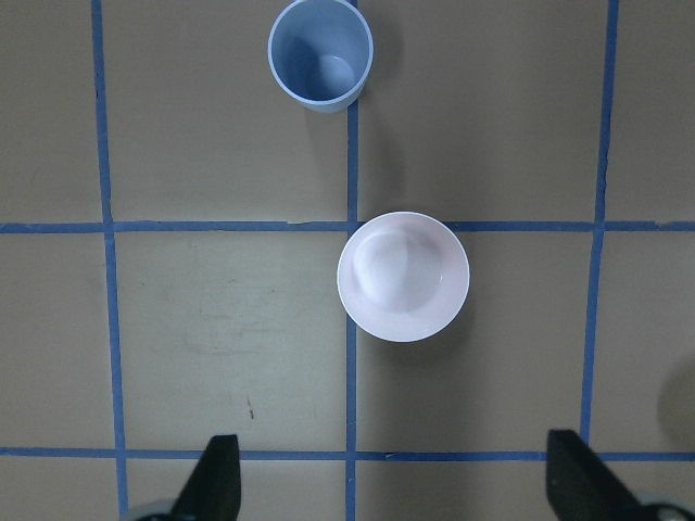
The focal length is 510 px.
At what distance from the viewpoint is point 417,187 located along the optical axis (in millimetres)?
481

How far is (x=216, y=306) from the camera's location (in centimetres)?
50.3

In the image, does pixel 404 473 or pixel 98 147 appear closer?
pixel 98 147

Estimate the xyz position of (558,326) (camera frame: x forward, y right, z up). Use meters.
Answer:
(0.505, 0.201, -0.066)

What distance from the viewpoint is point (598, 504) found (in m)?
0.107

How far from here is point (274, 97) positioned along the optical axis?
0.467 meters

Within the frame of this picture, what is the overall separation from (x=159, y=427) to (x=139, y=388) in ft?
0.151

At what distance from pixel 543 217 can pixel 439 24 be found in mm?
202

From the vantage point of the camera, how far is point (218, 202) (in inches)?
19.13

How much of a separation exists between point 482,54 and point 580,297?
0.820 ft

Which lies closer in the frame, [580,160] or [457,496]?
[580,160]

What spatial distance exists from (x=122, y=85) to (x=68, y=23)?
69 millimetres

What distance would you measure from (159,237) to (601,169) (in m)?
0.425

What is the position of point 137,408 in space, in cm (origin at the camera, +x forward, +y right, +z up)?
(52.3, -22.6, -15.4)

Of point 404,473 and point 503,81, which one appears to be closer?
point 503,81

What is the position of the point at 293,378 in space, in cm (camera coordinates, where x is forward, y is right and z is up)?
(51.4, -6.4, -12.0)

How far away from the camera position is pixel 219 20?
1.492 ft

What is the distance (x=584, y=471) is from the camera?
0.376ft

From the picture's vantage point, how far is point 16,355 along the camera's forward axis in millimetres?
516

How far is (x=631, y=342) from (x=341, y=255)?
0.306 meters

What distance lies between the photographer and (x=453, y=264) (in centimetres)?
46.7
